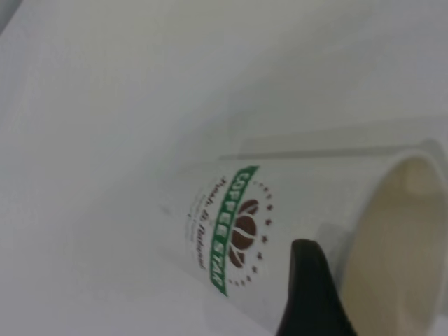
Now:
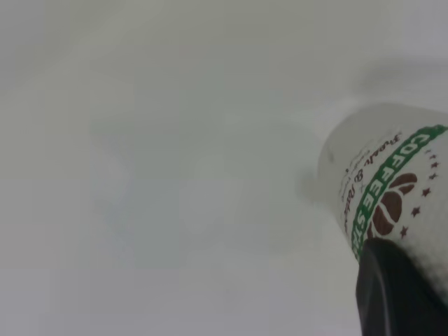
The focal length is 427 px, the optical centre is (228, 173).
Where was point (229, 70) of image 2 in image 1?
[81, 161]
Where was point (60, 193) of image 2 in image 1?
[3, 309]
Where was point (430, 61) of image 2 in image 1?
[217, 103]
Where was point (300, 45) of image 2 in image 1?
[122, 121]
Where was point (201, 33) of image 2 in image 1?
[56, 134]
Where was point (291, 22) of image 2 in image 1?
[110, 101]
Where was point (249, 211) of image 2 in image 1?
[124, 301]
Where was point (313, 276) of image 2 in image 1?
out of view
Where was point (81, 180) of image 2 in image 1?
[13, 294]
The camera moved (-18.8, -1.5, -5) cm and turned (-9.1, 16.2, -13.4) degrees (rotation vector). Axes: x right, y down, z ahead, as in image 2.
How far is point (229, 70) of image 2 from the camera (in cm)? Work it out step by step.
Match in image 1: (81, 161)
Lens distortion: small
Corrected for the turn = (81, 161) rotated by (9.1, -16.2, 13.4) degrees = (-61, 29)
Shift in x = -61 - 229 = -290 px
Pixels from centre = -61 - 228 = -289 px
Depth = (focal length × move right - pixels from centre × move ahead) / shift = (427 × (-18.8) - (-289) × (-5)) / (-290) = (-8027.6 - 1445) / (-290) = -9472.6 / (-290) = 32.7 cm
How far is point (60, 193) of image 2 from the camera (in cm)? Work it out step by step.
Match in image 1: (3, 309)
Lens distortion: small
Corrected for the turn = (3, 309) rotated by (9.1, -16.2, 13.4) degrees = (-197, 178)
Shift in x = -197 - 60 = -257 px
Pixels from centre = -197 - 228 = -425 px
Depth = (focal length × move right - pixels from centre × move ahead) / shift = (427 × (-18.8) - (-425) × (-5)) / (-257) = (-8027.6 - 2125) / (-257) = -10152.6 / (-257) = 39.5 cm
